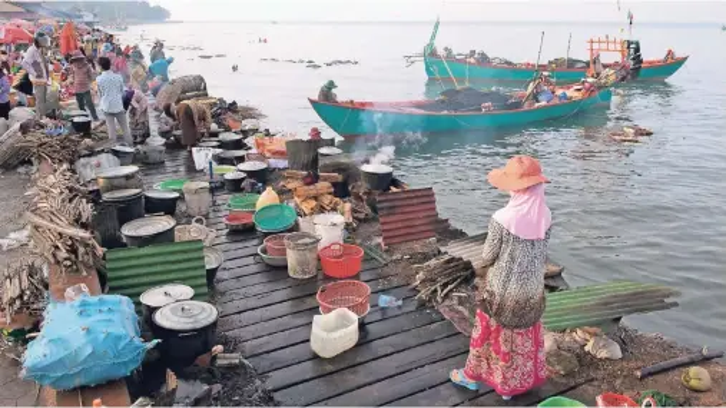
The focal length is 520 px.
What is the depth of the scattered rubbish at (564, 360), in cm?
460.2
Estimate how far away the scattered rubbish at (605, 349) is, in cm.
480.5
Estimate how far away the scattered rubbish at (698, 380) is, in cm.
445.7
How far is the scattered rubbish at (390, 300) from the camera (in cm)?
568.4
